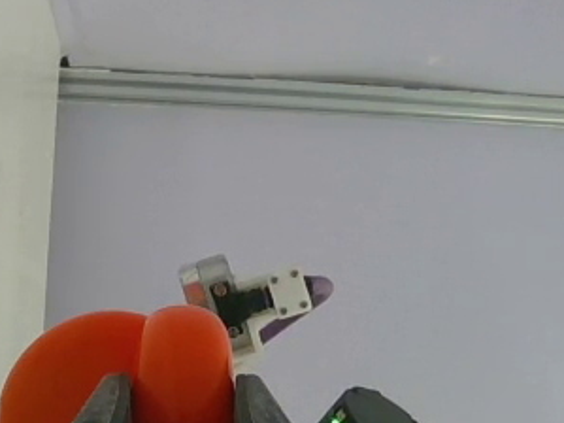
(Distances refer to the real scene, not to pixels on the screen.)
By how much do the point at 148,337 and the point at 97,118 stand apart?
80.4cm

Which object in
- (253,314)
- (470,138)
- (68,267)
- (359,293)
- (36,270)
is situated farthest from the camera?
(470,138)

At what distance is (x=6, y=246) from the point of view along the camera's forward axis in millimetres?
562

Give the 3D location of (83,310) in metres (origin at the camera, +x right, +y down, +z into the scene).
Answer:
(-0.236, 0.117, 0.851)

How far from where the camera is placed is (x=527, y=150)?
3.262ft

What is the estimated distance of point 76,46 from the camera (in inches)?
33.68

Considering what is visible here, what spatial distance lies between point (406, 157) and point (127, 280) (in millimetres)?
382

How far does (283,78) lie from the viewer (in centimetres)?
93.7

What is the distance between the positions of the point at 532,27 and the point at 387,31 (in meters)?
0.151

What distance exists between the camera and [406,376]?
90.3 cm

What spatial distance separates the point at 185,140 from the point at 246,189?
0.096m

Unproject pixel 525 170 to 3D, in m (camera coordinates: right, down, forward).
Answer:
(0.307, -0.049, 0.988)

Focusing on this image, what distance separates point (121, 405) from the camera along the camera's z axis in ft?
0.389

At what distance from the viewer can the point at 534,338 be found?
3.101ft

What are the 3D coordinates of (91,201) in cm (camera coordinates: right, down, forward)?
(-23.2, -1.3, 88.2)

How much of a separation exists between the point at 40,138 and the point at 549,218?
63.9cm

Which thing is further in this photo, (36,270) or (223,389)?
(36,270)

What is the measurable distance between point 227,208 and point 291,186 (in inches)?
3.36

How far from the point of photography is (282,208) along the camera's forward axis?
36.23 inches

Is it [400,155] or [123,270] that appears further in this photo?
[400,155]

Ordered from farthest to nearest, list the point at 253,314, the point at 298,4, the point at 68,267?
the point at 68,267 → the point at 298,4 → the point at 253,314

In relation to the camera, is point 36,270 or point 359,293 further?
point 359,293

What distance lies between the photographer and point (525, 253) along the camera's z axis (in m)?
0.966
